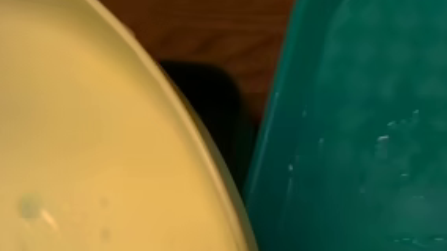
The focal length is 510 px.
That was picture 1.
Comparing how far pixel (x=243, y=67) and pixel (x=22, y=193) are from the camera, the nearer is pixel (x=22, y=193).
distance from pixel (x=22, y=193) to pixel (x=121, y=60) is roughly 4.7 centimeters
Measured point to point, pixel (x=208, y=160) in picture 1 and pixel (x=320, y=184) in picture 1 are 13.7 centimeters apart.
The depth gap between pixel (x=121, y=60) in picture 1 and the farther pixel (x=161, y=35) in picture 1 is 18.8 centimeters.
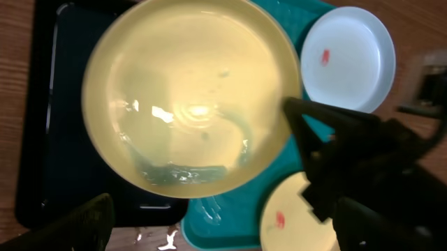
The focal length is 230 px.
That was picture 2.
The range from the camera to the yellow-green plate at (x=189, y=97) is 21.1 centimeters.
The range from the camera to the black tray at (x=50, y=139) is 27.4 centimeters.
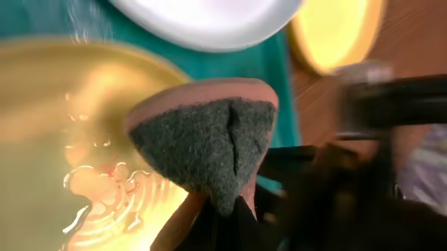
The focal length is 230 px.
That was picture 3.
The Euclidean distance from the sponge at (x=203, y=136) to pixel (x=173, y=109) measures 1.6 centimeters.
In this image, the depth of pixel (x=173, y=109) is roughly 8.9 centimeters.
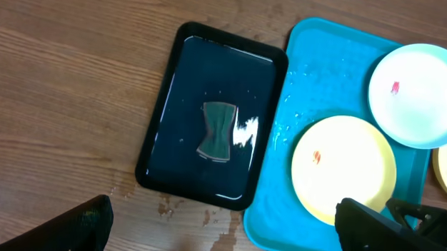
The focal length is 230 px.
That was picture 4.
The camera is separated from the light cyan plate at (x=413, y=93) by 42.5 centimeters.
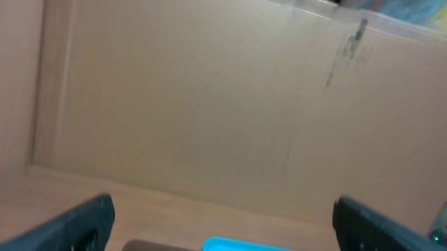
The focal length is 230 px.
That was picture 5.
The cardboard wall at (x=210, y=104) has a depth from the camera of 75.3 centimeters.
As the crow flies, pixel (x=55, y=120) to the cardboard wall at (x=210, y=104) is 52.0 centimeters.
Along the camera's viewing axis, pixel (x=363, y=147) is 81.7 centimeters out.
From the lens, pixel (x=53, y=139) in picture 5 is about 77.1 centimeters away.
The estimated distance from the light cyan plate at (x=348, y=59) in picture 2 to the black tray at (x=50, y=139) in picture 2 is 47.0 centimeters.
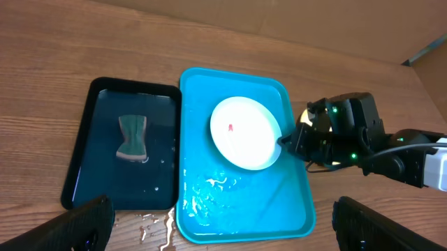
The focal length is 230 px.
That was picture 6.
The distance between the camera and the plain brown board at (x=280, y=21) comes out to 71.9 centimeters.
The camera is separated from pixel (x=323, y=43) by 81.5 centimeters.
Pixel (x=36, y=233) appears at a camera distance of 6.1 centimeters.
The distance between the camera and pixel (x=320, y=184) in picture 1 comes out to 23.4 centimeters.
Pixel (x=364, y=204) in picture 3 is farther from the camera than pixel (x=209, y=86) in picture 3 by 2.8 centimeters.
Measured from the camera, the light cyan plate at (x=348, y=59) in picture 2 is 40.0 centimeters away.
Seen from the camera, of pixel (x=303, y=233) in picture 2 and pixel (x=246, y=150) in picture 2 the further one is pixel (x=303, y=233) in picture 2.
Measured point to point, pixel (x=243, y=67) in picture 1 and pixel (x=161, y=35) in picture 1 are 6.1 centimeters apart.
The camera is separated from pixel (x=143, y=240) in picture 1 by 11.7 centimeters.
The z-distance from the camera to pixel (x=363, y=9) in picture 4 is 43.6 centimeters.
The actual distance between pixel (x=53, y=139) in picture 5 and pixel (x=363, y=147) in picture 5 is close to 109.3 centimeters.
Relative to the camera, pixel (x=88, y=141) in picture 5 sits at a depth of 77.8 centimeters.
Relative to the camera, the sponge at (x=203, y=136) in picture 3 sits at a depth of 8.7 centimeters.
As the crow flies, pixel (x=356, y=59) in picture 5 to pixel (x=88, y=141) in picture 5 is 93.6 centimeters.
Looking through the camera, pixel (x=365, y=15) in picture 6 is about 71.8 centimeters away.
